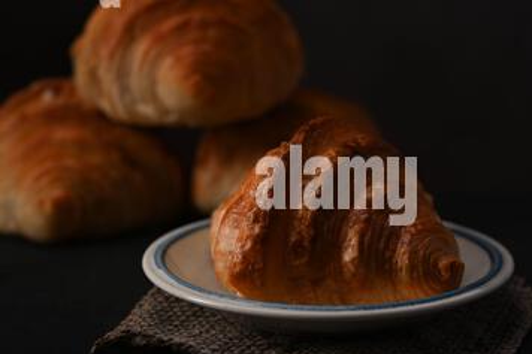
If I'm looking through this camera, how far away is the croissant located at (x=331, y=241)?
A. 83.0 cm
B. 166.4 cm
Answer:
A.
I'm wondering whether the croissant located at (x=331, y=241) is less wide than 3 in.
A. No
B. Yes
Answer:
A.
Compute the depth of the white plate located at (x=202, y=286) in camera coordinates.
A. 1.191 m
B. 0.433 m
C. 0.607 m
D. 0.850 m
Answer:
D.
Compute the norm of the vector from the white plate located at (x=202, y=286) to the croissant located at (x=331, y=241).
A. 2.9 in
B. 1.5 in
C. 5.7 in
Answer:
A.
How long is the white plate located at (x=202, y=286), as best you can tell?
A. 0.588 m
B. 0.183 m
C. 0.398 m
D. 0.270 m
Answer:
B.
